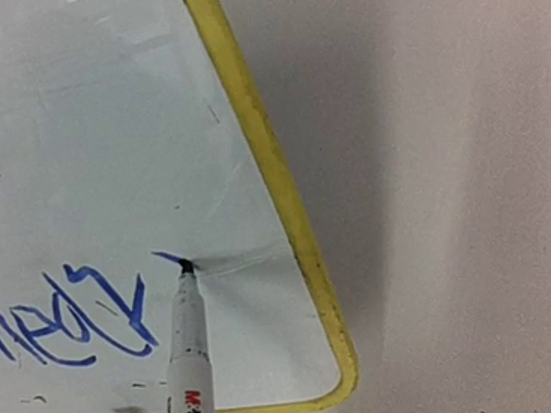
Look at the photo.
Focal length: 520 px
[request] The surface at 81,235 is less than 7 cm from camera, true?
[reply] nope
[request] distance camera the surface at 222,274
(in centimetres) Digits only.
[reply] 14.2
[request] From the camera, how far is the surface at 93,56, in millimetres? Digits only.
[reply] 108
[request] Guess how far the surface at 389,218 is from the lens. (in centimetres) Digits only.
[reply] 22.0
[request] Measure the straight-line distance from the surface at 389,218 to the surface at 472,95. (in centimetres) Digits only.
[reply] 7.4
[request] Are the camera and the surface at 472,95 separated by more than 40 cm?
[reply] nope
